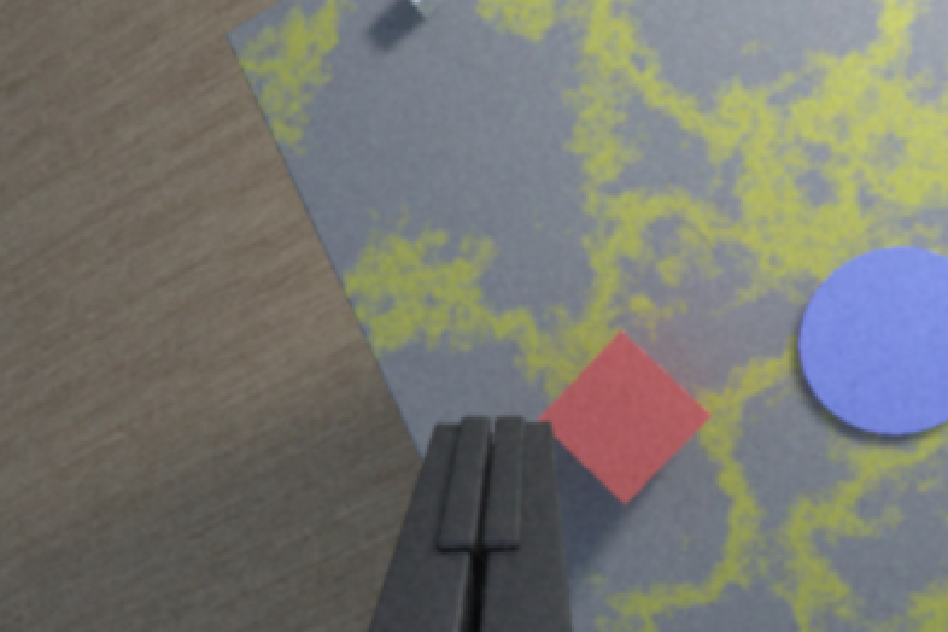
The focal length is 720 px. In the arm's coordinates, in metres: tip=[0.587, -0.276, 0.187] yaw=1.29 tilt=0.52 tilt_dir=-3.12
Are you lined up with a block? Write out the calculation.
Block: at (623, 418)
Where the gripper would land: (611, 410)
Offset right in the image ≈ 0.006 m
Offset up in the image ≈ -0.004 m
Image right, in the arm's axes = (cos(yaw), sin(yaw)) = (cos(1.29), sin(1.29)) = (0.277, 0.961)
Image up, in the arm's axes = (-sin(yaw), cos(yaw)) = (-0.961, 0.277)
Move = offset right × image right + offset up × image up = 0.006 × (0.277, 0.961) + (-0.004) × (-0.961, 0.277) = (0.006, 0.005) m
Goal = tip + move = (0.587, -0.276) + (0.006, 0.005) = (0.593, -0.271) m
Length of the move = √(0.006² + 0.005²) = 0.008 m
Lined up (within 0.02 m)? 0.008 < 0.02, so yes
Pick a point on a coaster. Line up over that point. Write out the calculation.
Coaster: at (898, 341)
Where the gripper would land: (611, 410)
Offset right in the image ≈ 0.153 m
Offset up in the image ≈ 0.034 m
Image right, in the arm's axes = (cos(yaw), sin(yaw)) = (cos(1.29), sin(1.29)) = (0.277, 0.961)
Image up, in the arm's axes = (-sin(yaw), cos(yaw)) = (-0.961, 0.277)
Move = offset right × image right + offset up × image up = 0.153 × (0.277, 0.961) + 0.034 × (-0.961, 0.277) = (0.010, 0.156) m
Goal = tip + move = (0.587, -0.276) + (0.010, 0.156) = (0.597, -0.120) m
Length of the move = √(0.010² + 0.156²) = 0.156 m
Lined up already (within 0.02 m)? 0.156 ≥ 0.02, so no
